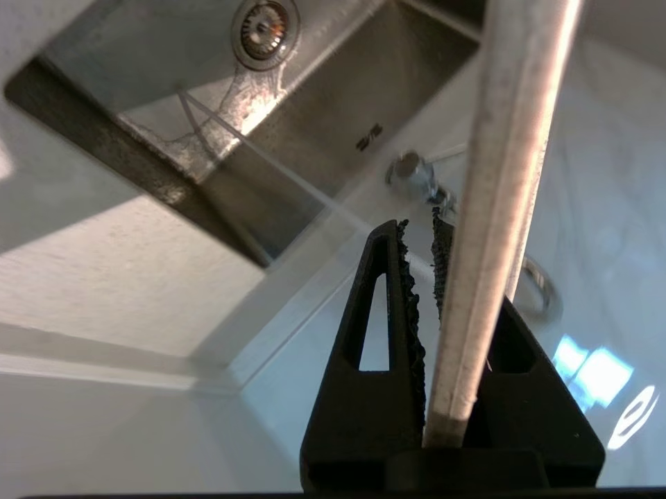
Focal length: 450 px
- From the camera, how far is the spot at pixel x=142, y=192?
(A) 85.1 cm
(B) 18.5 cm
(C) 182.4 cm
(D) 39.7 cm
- (D)
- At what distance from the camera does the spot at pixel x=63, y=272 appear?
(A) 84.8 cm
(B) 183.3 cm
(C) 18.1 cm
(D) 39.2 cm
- (D)
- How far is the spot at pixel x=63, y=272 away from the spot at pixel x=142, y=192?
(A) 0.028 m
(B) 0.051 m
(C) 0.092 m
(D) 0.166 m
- (C)
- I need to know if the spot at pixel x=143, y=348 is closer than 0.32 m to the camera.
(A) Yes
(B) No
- (B)
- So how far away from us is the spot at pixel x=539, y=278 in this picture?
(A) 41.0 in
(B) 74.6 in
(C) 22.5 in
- (C)
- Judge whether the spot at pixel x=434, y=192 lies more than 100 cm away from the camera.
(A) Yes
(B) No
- (B)
